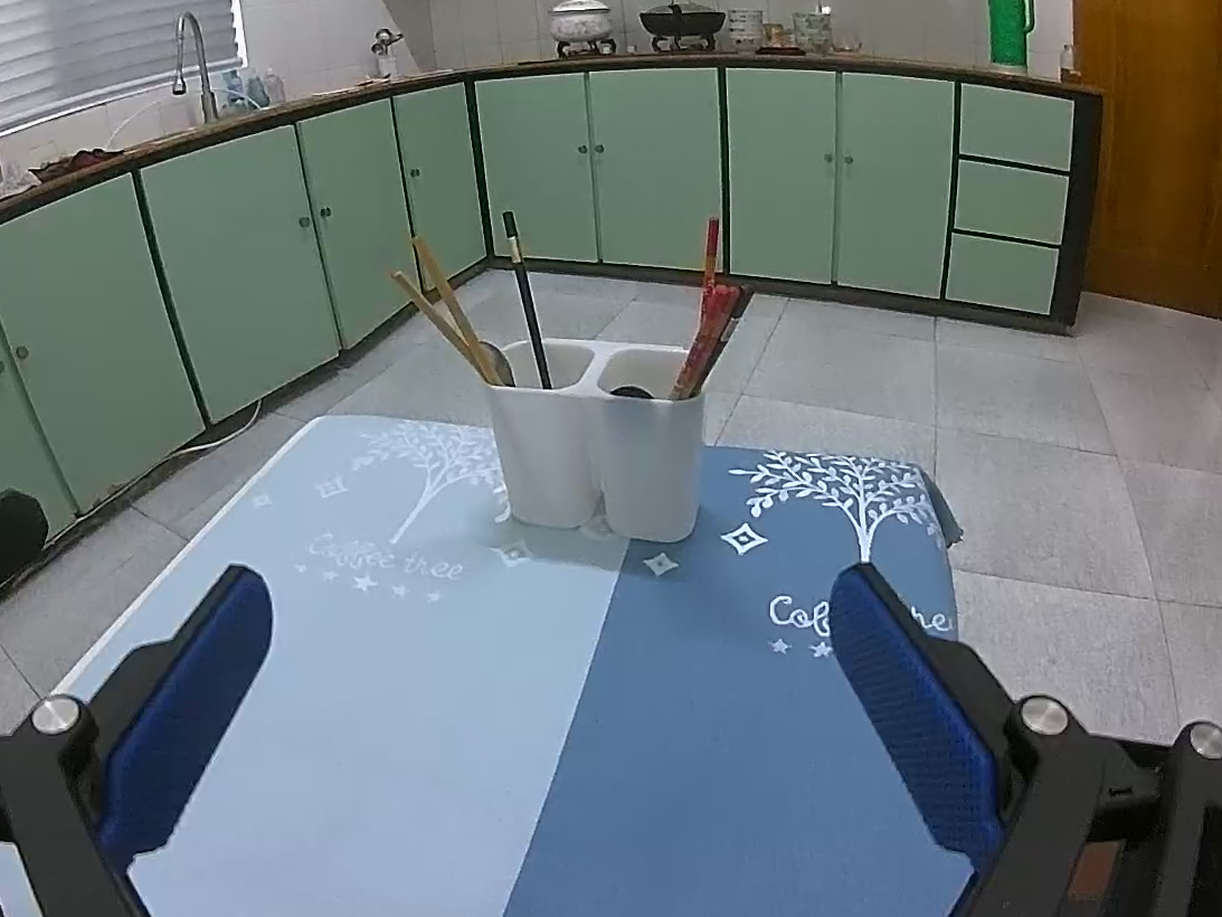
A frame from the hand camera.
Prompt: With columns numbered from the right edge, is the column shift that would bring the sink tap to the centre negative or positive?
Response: Negative

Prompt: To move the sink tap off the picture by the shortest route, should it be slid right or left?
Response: Left

